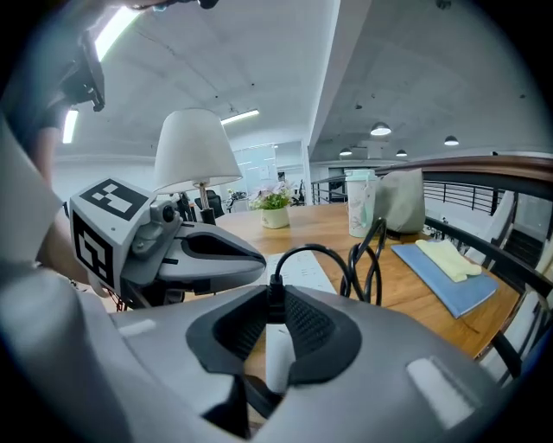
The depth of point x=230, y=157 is 24.6 cm.
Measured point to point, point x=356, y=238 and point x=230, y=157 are 38.2 cm apart.
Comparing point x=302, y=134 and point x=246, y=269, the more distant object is point x=302, y=134.
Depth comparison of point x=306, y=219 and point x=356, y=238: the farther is point x=306, y=219.
